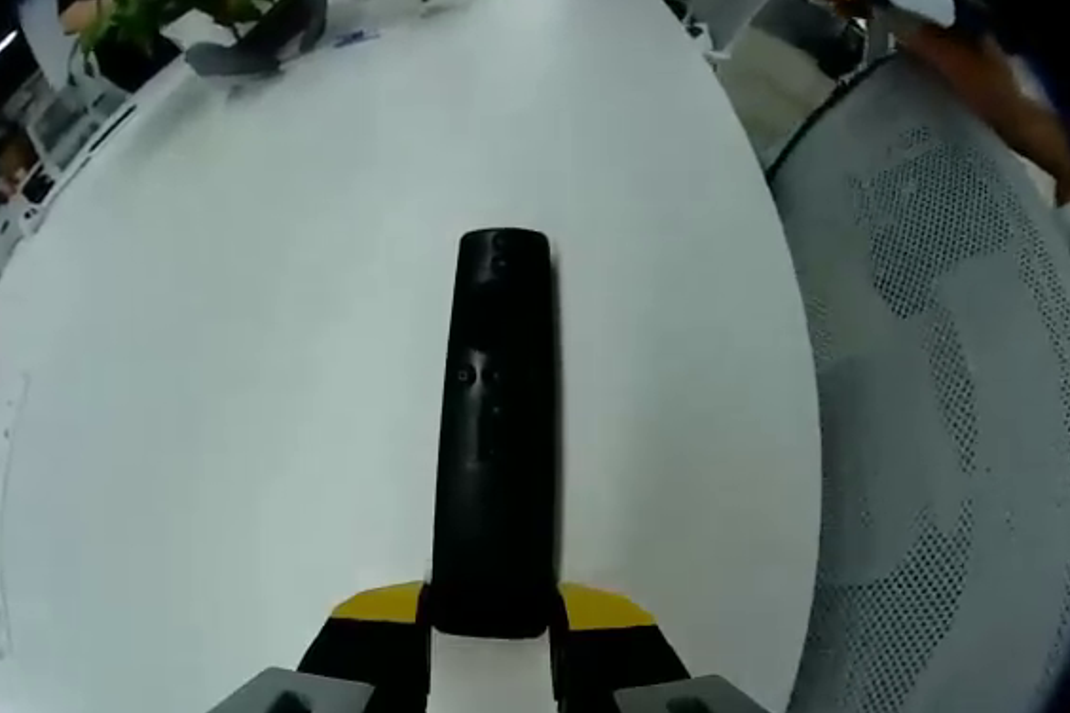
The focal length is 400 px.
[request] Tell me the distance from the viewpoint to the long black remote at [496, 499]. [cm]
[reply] 11.5
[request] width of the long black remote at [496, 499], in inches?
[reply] 1.4
